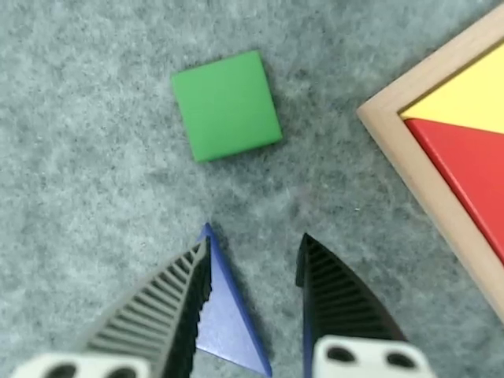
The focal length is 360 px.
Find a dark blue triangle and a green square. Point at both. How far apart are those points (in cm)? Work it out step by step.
Dark blue triangle: at (224, 315), depth ≈ 15.2 cm
Green square: at (227, 105), depth ≈ 13.7 cm
Gap in the image plane ≈ 8.5 cm
Depth gap = 15.2 − 13.7 = 1.5 cm
Total distance = √(gap in the image plane² + depth gap²) = √(8.5² + 1.5²) = 8.6 cm
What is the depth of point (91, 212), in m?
0.164
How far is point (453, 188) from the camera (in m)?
0.136
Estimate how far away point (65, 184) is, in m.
0.164
